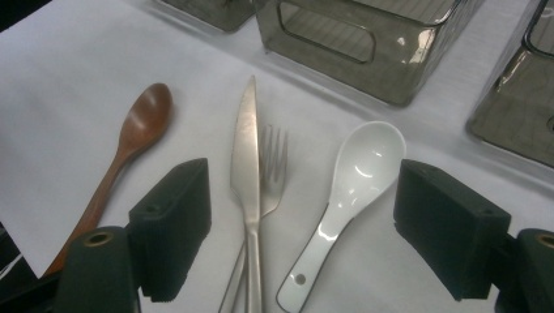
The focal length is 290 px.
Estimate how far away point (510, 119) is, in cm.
17.3
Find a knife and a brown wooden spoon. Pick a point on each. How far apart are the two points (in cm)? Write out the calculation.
Knife: pixel (244, 161), depth ~ 20.4 cm
Brown wooden spoon: pixel (149, 115), depth ~ 23.9 cm
Difference across the image ~ 9.3 cm
Depth difference = 23.9 - 20.4 = 3.5 cm
Total distance = sqrt(difference across the image**2 + depth difference**2) = sqrt(9.3**2 + 3.5**2) = 9.9 cm
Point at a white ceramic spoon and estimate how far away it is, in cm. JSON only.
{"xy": [371, 153], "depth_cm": 20.4}
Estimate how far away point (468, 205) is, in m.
0.070
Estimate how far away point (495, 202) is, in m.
0.180
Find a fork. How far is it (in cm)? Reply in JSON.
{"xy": [273, 150], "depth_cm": 22.3}
